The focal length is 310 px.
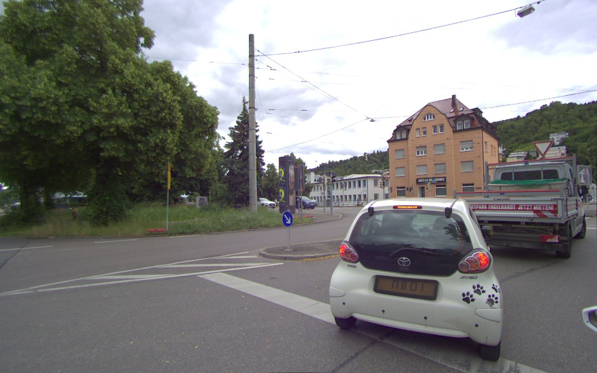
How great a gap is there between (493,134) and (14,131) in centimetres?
6395

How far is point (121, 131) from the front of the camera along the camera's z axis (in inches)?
624

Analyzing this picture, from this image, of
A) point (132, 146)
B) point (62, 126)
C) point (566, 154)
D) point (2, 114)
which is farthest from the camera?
point (132, 146)

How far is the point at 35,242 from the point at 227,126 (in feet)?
74.8

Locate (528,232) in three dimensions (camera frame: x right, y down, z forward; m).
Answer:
(5.06, 0.93, 6.80)

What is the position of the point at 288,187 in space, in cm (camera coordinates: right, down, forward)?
(-110, -11, 2654)

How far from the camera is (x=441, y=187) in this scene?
51.4 metres

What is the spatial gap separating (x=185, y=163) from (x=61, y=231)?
23.0 ft

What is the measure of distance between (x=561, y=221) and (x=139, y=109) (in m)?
16.7

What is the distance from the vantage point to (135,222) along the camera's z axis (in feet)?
51.3

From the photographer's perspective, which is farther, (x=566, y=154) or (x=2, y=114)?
(x=2, y=114)

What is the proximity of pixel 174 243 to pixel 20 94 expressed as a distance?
31.1 feet

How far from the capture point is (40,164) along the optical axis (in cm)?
1897

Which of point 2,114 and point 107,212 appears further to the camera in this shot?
point 107,212

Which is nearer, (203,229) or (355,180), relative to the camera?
(203,229)

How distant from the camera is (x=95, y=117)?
44.8 ft

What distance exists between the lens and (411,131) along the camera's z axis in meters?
54.4

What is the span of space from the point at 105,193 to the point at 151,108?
572cm

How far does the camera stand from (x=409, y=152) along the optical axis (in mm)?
54710

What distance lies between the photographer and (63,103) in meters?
13.3

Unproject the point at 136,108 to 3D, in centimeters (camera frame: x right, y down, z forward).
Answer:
(-812, -380, 1518)

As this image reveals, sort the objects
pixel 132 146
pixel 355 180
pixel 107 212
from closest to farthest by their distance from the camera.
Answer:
pixel 132 146
pixel 107 212
pixel 355 180

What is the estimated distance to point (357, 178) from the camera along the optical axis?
75.1 metres
